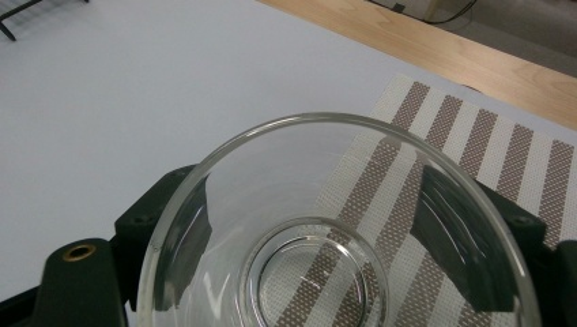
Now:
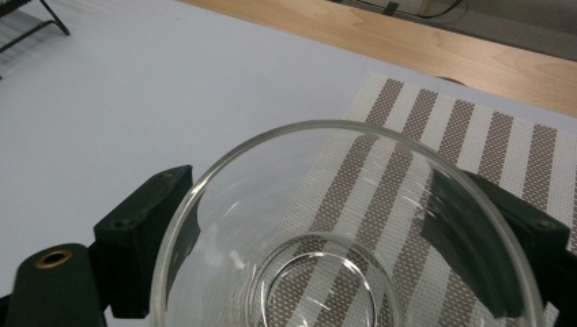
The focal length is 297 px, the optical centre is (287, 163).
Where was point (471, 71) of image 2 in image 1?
[491, 82]
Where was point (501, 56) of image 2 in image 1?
[520, 70]
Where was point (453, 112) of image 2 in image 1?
[477, 121]
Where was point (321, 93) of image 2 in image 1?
[349, 89]
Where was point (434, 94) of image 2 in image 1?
[459, 101]
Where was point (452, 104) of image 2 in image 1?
[476, 112]
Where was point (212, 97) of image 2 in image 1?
[239, 82]
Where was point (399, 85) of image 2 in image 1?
[425, 89]
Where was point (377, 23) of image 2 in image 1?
[402, 25]
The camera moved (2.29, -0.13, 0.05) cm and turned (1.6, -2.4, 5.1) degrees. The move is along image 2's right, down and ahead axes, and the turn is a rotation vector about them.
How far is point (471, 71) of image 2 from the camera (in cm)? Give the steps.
In image 1: (491, 82)
Lens distortion: small
Without the rotation = (491, 82) rotated by (-1.6, 2.4, -5.1) degrees = (500, 70)
Shift in x = 500 - 471 = 29 px
Pixels from centre = 500 - 287 = 213 px
Depth = (focal length · move right - pixels from centre · move ahead) / shift = (297 · 2.29 - 213 · 0.05) / 29 = (680.13 - 10.65) / 29 = 669.48 / 29 = 23.1 cm
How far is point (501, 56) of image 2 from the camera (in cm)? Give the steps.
In image 1: (520, 70)
Lens distortion: small
Without the rotation = (520, 70) rotated by (-1.6, 2.4, -5.1) degrees = (529, 55)
Shift in x = 529 - 501 = 28 px
Pixels from centre = 529 - 287 = 242 px
Depth = (focal length · move right - pixels from centre · move ahead) / shift = (297 · 2.29 - 242 · 0.05) / 28 = (680.13 - 12.1) / 28 = 668.03 / 28 = 23.9 cm
